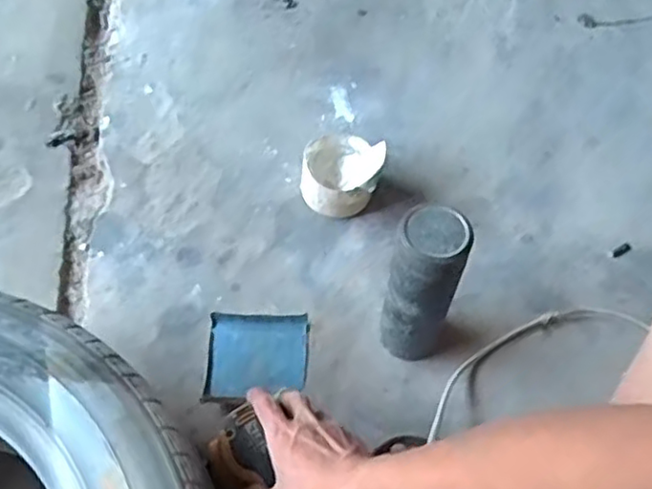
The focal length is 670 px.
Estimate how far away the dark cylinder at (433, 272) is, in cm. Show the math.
Opposite edges: (445, 205), (394, 356)
Physical span: about 16.6 cm
Span in pixels = sqrt((445 - 394)^2 + (356 - 205)^2) = 159 px
Depth = focal length * physical span / span in pixels = 670 * 16.6 / 159 = 69.9 cm
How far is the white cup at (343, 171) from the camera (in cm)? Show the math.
Opposite edges: (302, 159), (386, 159)
Physical span: about 10.9 cm
Span in pixels = 386 - 302 = 84 px
Depth = focal length * physical span / span in pixels = 670 * 10.9 / 84 = 86.9 cm
